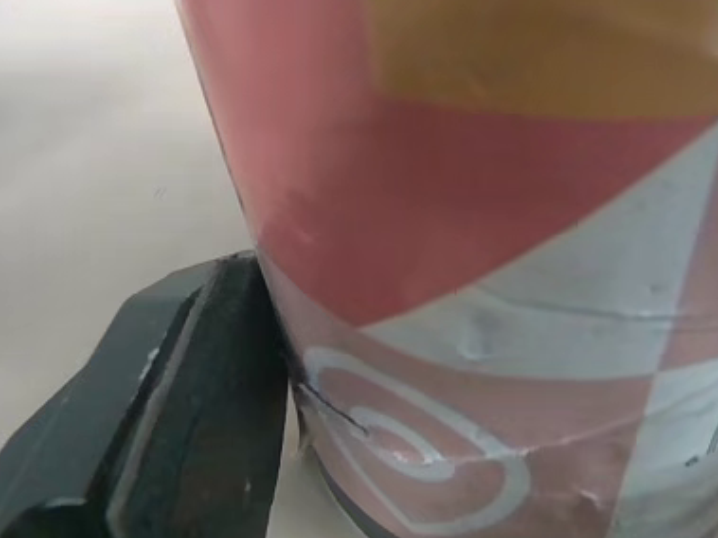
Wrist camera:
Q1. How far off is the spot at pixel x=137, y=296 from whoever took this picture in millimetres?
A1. 78 mm

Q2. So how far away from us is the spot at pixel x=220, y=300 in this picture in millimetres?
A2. 77 mm

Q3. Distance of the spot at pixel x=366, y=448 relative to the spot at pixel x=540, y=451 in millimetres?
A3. 20 mm

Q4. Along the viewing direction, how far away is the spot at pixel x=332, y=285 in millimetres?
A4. 64 mm

